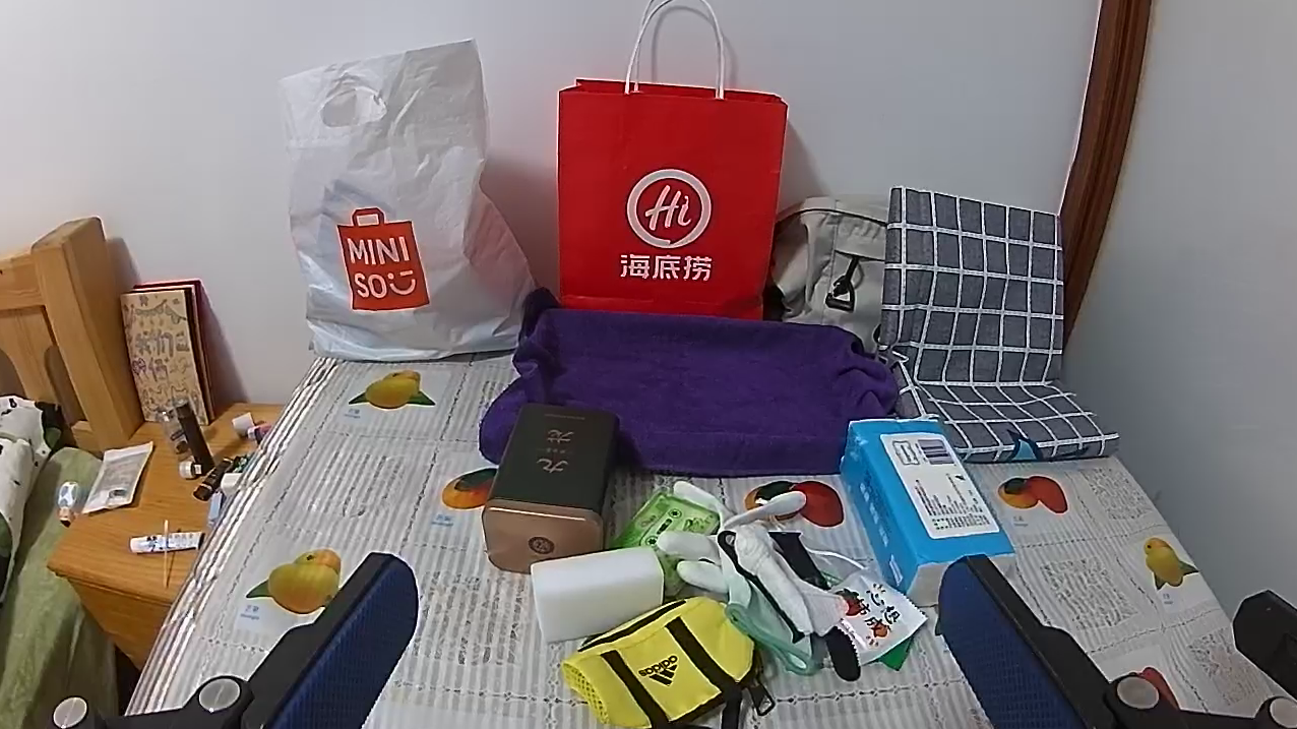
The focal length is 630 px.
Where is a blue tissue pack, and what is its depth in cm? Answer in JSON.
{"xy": [924, 511], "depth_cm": 42.6}
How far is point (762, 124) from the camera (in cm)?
58.6
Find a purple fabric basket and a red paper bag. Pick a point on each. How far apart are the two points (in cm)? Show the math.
Purple fabric basket: at (716, 397), depth ≈ 62.3 cm
Red paper bag: at (670, 177), depth ≈ 60.6 cm
Offset in the image plane ≈ 22.5 cm
Depth offset = 62.3 - 60.6 = 1.7 cm
Straight-line distance = √(offset in the image plane² + depth offset²) = √(22.5² + 1.7²) = 22.6 cm
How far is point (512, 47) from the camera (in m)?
0.621
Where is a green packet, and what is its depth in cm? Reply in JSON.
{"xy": [665, 511], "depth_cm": 45.4}
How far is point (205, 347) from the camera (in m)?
0.760
